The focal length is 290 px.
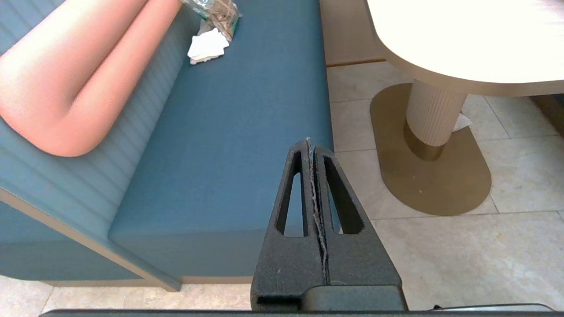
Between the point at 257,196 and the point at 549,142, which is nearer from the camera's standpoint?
the point at 257,196

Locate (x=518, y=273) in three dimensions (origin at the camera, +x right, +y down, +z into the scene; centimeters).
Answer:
(69.0, 32.2, 82.9)

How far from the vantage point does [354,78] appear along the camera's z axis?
150.8cm

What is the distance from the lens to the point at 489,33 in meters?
0.409

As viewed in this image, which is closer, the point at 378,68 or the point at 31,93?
the point at 31,93

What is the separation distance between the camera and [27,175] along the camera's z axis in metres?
0.560

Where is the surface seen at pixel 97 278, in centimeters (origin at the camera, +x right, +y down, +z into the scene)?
(-60.8, 38.2, 93.6)

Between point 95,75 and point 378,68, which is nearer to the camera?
point 95,75

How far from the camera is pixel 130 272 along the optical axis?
87.2cm

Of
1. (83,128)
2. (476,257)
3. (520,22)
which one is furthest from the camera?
(476,257)

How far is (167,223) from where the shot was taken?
677mm

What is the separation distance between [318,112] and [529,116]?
3.233ft

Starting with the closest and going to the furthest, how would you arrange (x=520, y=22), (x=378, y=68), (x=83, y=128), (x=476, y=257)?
(x=520, y=22) → (x=83, y=128) → (x=476, y=257) → (x=378, y=68)

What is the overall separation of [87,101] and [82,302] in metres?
0.790

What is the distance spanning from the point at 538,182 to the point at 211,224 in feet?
3.616

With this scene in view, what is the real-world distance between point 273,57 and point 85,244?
0.790 meters

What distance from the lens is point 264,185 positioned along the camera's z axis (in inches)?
26.79

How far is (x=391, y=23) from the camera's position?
465 mm

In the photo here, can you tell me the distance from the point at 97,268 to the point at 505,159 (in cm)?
144.7

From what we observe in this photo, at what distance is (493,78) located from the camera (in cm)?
34.8

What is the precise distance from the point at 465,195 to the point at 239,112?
2.722 ft

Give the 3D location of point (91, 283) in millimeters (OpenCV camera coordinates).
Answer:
(-685, 435, 1024)

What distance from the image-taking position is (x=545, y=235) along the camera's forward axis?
34.44 inches
